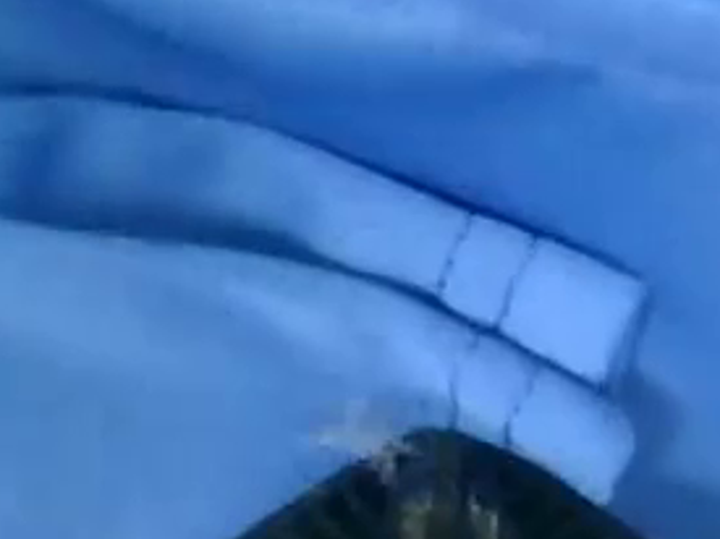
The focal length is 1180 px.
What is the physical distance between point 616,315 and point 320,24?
0.130 ft

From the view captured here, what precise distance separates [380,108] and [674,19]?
2.8cm

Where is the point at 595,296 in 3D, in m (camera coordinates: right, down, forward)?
(0.023, 0.003, 0.114)

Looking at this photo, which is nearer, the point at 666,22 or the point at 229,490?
the point at 666,22

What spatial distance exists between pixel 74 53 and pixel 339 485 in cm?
4.8

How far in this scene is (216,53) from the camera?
0.11 metres

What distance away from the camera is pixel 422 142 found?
113 mm

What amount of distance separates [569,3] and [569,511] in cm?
4.9

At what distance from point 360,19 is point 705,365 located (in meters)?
0.05

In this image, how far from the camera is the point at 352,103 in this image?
0.365 feet

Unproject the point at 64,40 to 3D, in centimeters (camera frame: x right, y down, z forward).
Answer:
(-2.6, -2.1, 11.2)

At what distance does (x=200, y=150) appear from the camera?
11.4 centimetres

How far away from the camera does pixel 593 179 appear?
11.2cm

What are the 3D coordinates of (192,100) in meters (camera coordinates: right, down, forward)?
(-0.015, -0.016, 0.114)

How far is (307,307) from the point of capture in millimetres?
115

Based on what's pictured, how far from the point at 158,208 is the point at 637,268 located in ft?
0.15

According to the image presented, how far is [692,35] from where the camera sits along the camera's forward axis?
0.339 ft

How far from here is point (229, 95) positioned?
11.3cm

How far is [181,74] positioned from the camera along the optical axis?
4.42 inches
